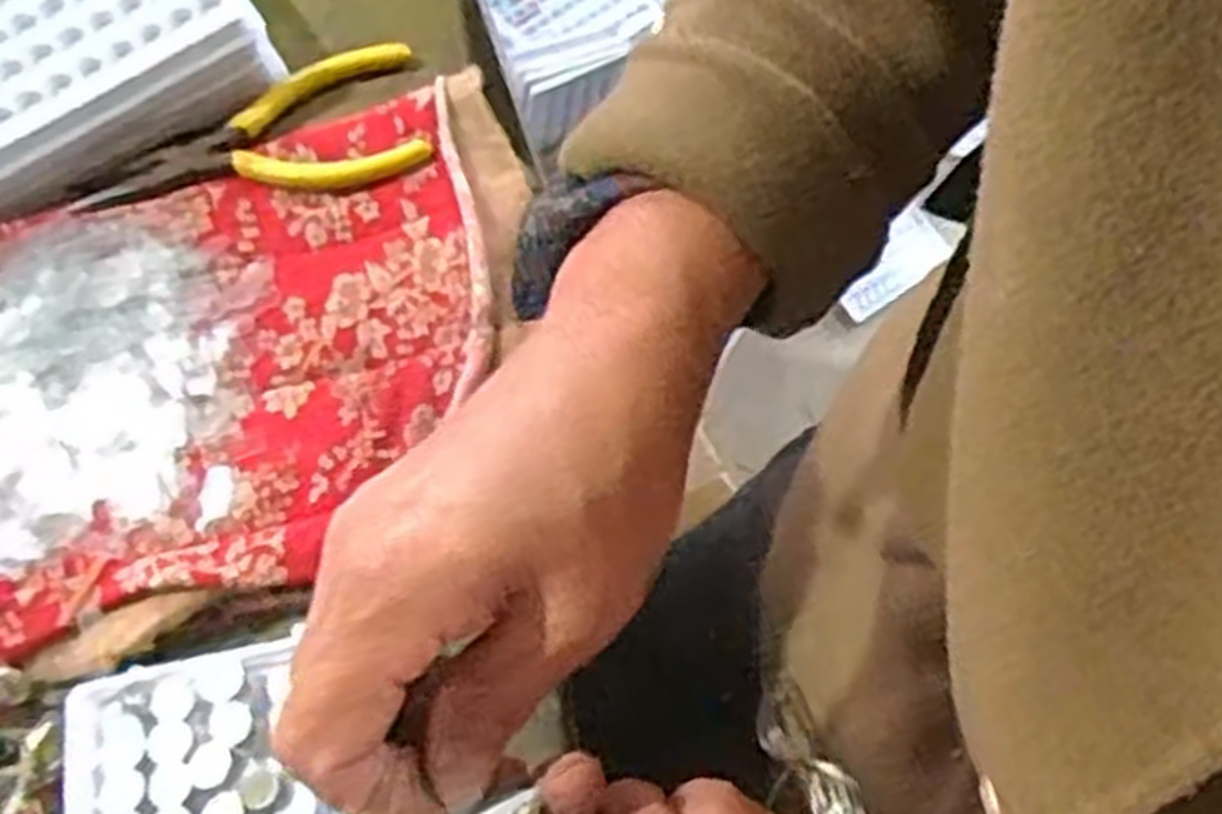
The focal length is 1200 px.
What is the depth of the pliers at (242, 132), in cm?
43.1
